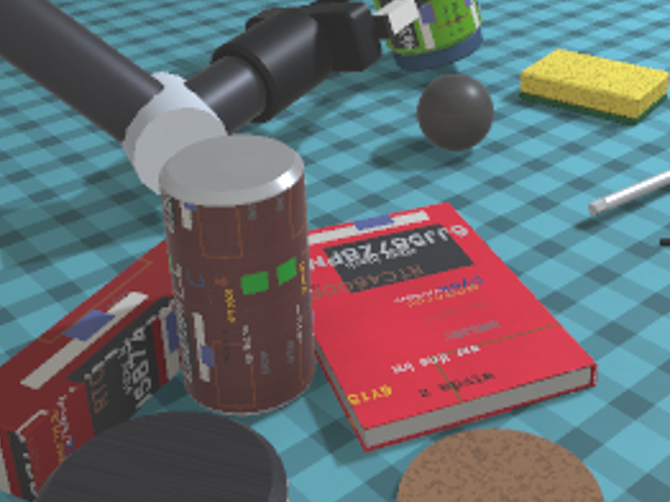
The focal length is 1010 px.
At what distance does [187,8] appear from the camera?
105.5 centimetres

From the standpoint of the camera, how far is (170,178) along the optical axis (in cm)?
45.3

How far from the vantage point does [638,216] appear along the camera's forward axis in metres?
0.645

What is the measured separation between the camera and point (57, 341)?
0.493 metres

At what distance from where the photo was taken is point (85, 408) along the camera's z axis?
0.472 meters

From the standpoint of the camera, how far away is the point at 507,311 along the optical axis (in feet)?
1.772

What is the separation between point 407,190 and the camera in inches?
27.12
